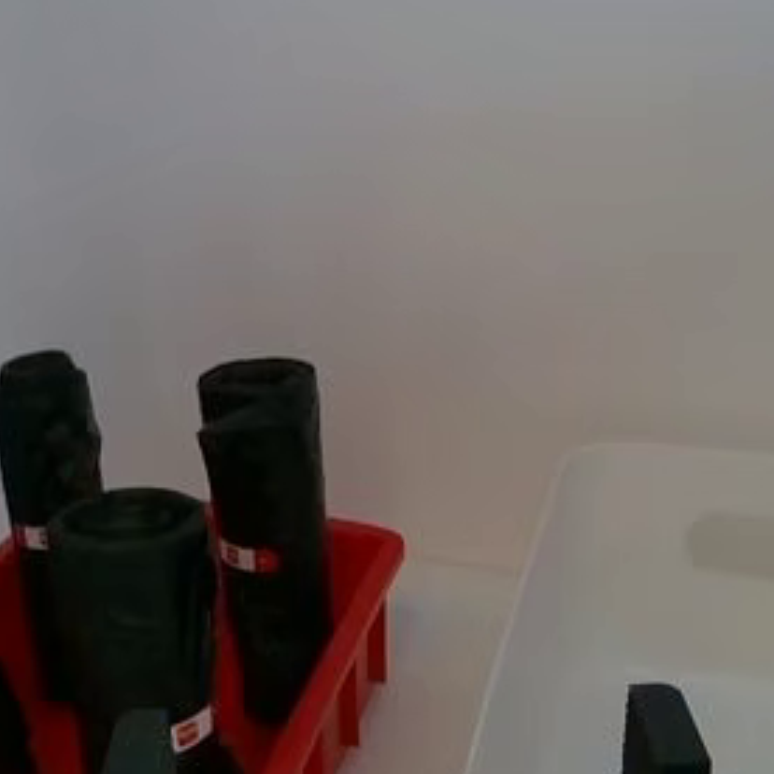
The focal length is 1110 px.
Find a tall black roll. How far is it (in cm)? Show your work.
Pixel: (133, 548)
Edge pixels: (80, 708), (212, 686)
Size in pixels = √((212 − 80)² + (708 − 686)²) = 134 px
True size ≈ 4.1 cm
Depth = focal length × true size ÷ size in pixels = 1110 × 4.1 ÷ 134 = 34.0 cm
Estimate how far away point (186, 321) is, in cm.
61.0
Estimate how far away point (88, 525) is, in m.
0.332
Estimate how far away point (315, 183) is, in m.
0.558
